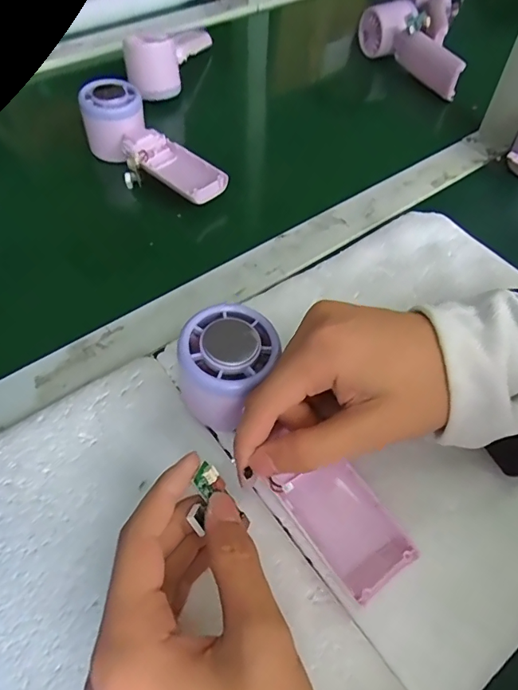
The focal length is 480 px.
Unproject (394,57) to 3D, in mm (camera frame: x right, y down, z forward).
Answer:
(166, -351, 588)

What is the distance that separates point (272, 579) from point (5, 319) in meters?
0.378

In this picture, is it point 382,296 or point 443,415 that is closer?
point 443,415

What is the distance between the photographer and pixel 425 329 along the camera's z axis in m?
0.232

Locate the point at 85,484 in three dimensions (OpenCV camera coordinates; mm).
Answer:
(-96, 77, 266)

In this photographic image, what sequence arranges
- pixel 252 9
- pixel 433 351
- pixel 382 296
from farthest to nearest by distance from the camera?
pixel 252 9 > pixel 382 296 > pixel 433 351

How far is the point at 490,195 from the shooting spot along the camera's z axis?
47.9cm

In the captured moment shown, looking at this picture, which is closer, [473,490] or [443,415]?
[443,415]

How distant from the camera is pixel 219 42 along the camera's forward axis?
721 mm

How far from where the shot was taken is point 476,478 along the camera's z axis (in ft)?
0.911

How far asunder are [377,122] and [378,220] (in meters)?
0.311

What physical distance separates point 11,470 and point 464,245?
1.193 feet

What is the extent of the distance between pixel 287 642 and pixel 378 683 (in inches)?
3.14

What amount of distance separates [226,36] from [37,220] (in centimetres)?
44.0

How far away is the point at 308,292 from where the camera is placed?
35.7cm

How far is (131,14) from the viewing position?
0.720 m

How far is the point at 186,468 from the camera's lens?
22.0cm

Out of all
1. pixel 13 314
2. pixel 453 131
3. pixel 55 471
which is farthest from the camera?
pixel 453 131

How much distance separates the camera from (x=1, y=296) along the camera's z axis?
1.564ft

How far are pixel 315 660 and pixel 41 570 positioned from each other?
140 millimetres

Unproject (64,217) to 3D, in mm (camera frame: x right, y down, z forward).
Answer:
(-193, -127, 479)

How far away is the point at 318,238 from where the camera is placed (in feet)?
1.341

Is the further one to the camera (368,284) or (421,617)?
(368,284)
